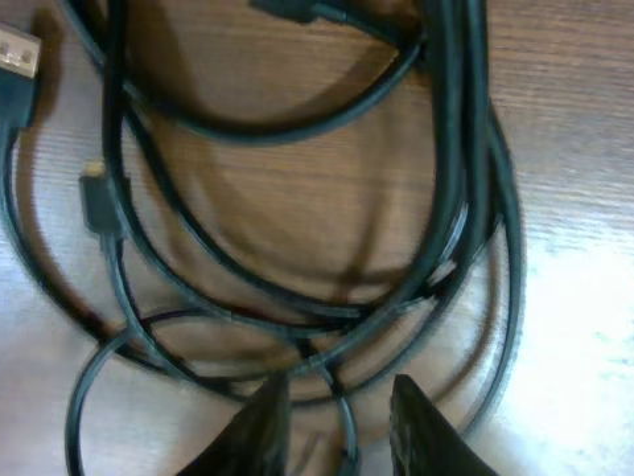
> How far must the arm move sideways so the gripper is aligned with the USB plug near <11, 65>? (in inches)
left 4.4 inches
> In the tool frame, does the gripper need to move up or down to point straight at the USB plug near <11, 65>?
up
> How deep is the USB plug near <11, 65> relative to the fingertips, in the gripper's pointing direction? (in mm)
80 millimeters
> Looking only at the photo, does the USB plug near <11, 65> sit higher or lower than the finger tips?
higher
